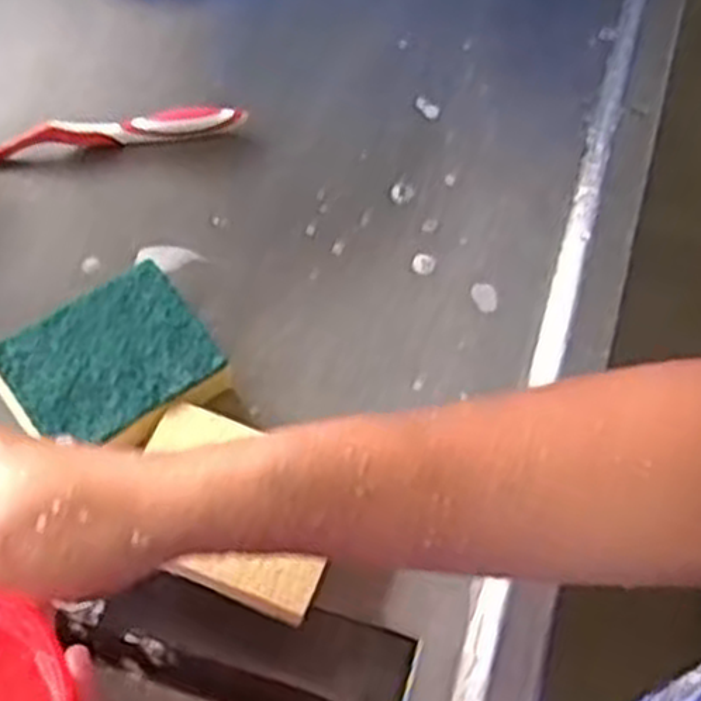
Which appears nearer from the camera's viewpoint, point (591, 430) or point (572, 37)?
point (591, 430)

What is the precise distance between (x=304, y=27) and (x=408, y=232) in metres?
0.144

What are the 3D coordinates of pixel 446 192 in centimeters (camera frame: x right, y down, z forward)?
(5.4, -8.9, 63.0)

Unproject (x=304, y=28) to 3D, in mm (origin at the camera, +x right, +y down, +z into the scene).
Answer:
(-28, -189, 659)

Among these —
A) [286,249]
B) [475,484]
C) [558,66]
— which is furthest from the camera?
[558,66]

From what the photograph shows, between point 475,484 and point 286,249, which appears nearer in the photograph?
point 475,484

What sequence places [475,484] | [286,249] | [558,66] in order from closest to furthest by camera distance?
[475,484] → [286,249] → [558,66]

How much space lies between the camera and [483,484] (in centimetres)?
38.1

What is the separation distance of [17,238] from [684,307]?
4.085 feet

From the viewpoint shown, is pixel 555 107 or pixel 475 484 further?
pixel 555 107

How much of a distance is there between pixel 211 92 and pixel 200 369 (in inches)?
7.31

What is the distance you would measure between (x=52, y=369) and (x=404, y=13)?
317mm

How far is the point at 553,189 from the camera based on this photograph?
0.637m

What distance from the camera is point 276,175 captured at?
0.626 metres

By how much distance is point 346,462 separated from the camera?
0.373 metres

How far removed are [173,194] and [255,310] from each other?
82 millimetres

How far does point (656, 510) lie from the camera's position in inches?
14.89

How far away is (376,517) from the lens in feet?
1.238

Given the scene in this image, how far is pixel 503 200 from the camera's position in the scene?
24.81 inches

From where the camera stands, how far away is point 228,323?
582 millimetres

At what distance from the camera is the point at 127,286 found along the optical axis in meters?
0.550

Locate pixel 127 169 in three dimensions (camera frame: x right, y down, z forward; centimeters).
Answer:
(-12.5, -10.0, 61.6)

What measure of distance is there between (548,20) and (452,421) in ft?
1.280
